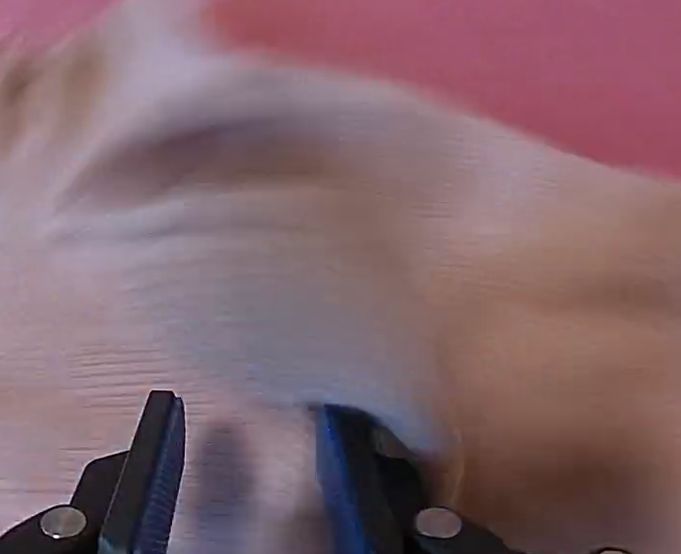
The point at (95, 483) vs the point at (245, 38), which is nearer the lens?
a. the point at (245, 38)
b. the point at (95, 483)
b
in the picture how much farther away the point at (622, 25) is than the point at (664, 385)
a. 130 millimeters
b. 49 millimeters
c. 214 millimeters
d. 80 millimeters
a
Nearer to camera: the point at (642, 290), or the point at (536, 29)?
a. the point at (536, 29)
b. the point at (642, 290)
b
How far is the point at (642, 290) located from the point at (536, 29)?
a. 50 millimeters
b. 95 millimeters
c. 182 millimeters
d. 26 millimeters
c
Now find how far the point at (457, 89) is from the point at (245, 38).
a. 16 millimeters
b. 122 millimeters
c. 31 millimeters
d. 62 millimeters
b
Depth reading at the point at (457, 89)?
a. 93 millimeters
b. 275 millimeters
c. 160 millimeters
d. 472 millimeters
b
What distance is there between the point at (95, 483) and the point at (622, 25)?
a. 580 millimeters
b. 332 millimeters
b
